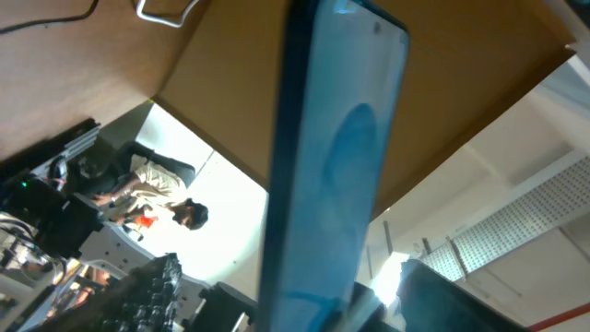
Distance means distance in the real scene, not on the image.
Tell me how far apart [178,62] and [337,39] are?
898mm

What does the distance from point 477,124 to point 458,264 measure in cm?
159.8

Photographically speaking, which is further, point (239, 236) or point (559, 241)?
point (239, 236)

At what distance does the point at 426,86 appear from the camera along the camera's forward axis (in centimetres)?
79.3

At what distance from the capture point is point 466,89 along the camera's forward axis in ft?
2.58

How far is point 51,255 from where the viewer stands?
1.454ft

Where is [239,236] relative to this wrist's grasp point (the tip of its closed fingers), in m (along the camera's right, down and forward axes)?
(-0.549, 0.650, 2.833)

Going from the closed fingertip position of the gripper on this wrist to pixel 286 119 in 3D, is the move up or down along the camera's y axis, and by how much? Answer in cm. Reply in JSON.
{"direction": "up", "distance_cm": 4.6}

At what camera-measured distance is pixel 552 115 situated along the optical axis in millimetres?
1809

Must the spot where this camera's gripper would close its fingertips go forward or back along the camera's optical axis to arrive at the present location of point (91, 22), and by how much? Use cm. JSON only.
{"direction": "forward", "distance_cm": 31.0}

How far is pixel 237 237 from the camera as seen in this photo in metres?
2.94

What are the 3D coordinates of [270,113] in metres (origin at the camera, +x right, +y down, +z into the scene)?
(-0.075, -0.159, 0.905)

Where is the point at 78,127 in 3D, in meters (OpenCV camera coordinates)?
(-0.414, -0.074, 0.567)

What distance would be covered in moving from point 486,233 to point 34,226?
2.34 m

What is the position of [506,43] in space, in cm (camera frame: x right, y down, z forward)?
(51.8, -30.1, 72.7)

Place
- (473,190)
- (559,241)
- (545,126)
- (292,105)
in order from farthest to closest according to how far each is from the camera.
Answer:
(473,190) → (545,126) → (559,241) → (292,105)

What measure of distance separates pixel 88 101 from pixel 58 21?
217 mm

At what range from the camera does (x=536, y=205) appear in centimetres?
185.2

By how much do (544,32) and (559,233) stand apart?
5.046ft

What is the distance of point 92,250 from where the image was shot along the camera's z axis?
45.2 centimetres

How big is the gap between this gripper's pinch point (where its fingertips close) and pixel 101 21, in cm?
49.2

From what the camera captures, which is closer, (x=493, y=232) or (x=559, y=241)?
(x=559, y=241)

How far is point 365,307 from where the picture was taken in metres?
0.23

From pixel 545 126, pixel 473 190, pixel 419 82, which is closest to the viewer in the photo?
pixel 419 82

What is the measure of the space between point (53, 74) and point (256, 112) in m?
0.55

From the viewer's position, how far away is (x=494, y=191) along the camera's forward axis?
242.4cm
